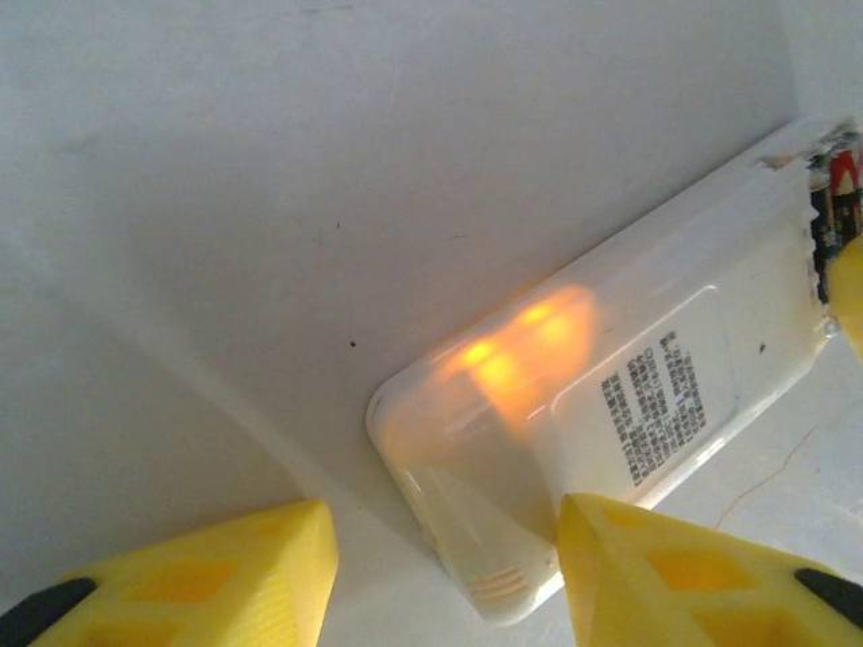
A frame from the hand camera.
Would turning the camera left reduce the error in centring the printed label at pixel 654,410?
No.
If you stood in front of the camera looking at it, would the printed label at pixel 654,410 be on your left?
Yes.
